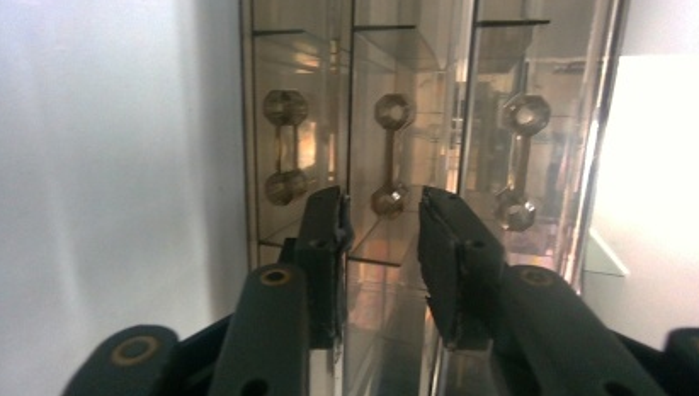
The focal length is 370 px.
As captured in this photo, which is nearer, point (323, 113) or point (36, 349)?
point (36, 349)

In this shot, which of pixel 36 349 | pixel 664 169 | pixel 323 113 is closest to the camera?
pixel 36 349

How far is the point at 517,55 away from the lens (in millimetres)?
97

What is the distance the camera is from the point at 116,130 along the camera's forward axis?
0.272 ft

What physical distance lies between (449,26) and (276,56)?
0.053 m

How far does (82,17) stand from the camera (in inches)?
2.88

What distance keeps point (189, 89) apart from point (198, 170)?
0.076ft

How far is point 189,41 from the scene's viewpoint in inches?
3.92

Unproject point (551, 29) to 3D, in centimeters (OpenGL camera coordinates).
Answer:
(5.2, 4.3, -9.4)

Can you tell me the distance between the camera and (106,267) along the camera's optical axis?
0.085m

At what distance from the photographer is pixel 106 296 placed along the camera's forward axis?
0.086 metres

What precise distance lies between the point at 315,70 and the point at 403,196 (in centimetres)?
4.9

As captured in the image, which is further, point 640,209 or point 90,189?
point 640,209

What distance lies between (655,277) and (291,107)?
2139 mm

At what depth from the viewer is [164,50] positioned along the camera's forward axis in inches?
3.63

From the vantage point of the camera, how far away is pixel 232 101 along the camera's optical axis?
4.68 inches

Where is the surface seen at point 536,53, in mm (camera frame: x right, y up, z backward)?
(49, 38, -96)

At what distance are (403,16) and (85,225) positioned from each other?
0.096 metres

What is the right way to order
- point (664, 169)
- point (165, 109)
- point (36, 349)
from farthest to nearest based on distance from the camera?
point (664, 169) > point (165, 109) > point (36, 349)

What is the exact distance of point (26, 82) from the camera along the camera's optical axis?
6.6 cm

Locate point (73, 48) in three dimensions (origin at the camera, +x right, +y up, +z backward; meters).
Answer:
(-0.055, 0.030, -0.073)

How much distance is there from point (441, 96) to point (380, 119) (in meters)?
0.019

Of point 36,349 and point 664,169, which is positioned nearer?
point 36,349
